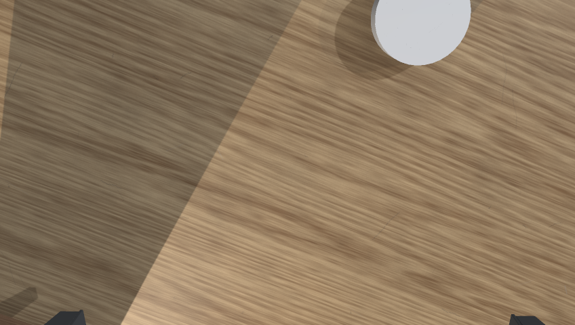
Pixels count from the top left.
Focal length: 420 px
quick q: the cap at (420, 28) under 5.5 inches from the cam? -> no
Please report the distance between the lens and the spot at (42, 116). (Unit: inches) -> 12.9 inches
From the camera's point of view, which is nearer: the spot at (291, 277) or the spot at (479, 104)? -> the spot at (479, 104)
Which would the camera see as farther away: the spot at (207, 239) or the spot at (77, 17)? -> the spot at (207, 239)
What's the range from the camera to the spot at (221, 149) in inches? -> 12.9 inches
